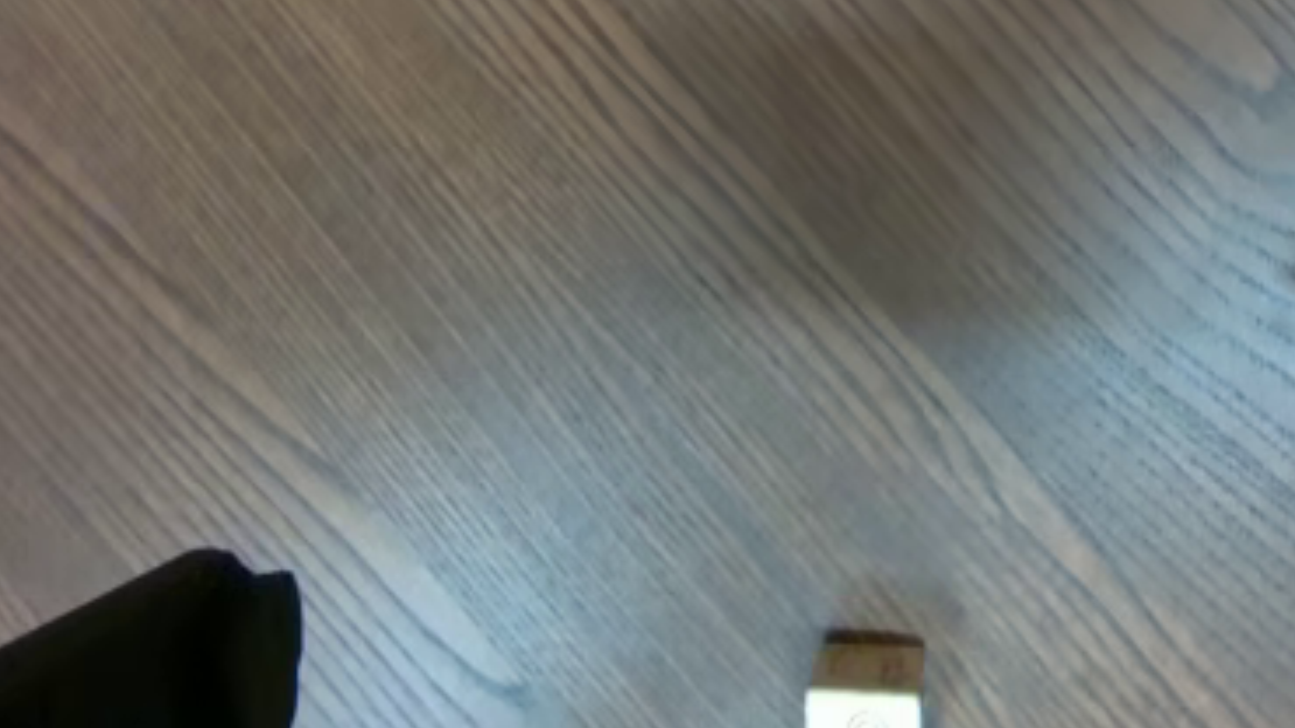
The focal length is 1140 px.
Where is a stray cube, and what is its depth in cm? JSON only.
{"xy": [862, 701], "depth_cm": 30.1}
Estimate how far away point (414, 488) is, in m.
0.347
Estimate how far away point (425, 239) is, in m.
0.338
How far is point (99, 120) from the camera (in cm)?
35.2
